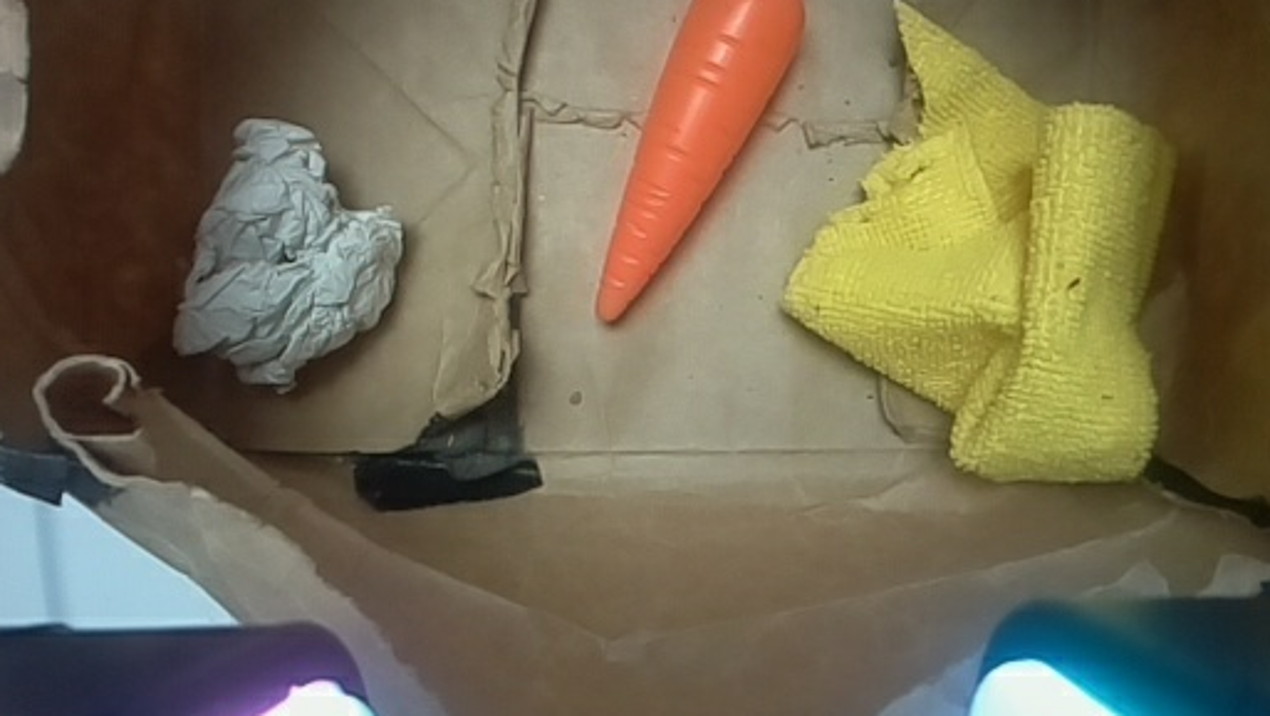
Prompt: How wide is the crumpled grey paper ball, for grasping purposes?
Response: 4.9 cm

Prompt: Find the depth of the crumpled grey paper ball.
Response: 19.7 cm

